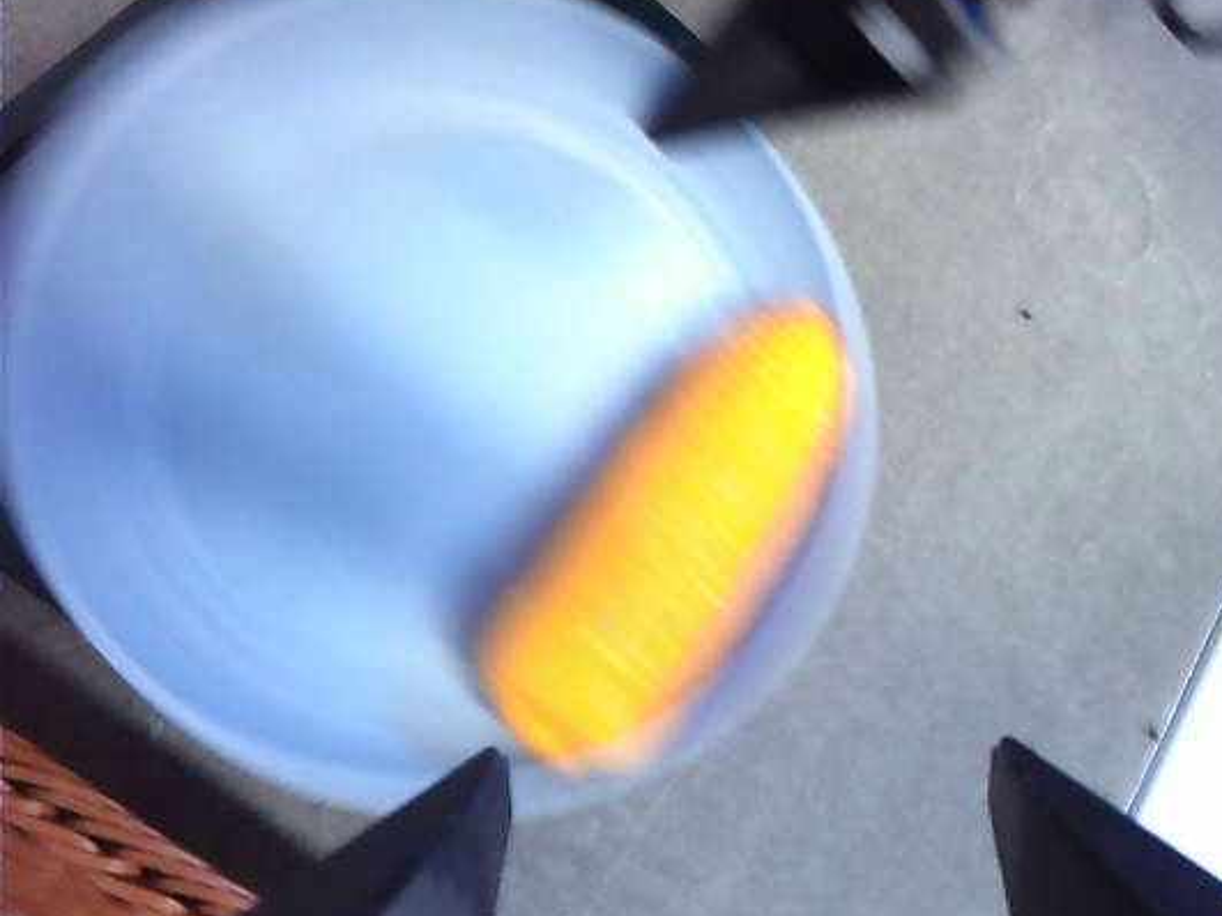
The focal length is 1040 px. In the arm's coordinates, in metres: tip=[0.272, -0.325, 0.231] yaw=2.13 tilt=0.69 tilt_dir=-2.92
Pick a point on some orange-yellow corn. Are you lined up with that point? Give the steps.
Orange-yellow corn: at (652, 578)
Spot straight below the gripper: (578, 807)
Error right in the picture ≈ 0.011 m
Error up in the picture ≈ 0.058 m
Picture right, in the arm's axes = (cos(yaw), sin(yaw)) = (cos(2.13), sin(2.13)) = (-0.531, 0.848)
Picture up, in the arm's axes = (-sin(yaw), cos(yaw)) = (-0.848, -0.531)
Move = error right * picture right + error up * picture up = 0.011 * (-0.531, 0.848) + 0.058 * (-0.848, -0.531) = (-0.055, -0.021) m
Target = tip + move = (0.272, -0.325) + (-0.055, -0.021) = (0.217, -0.346) m
Distance to move = sqrt((-0.055)^2 + (-0.021)^2) = 0.059 m
Lined up (within 0.02 m)? 0.059 >= 0.02, so no
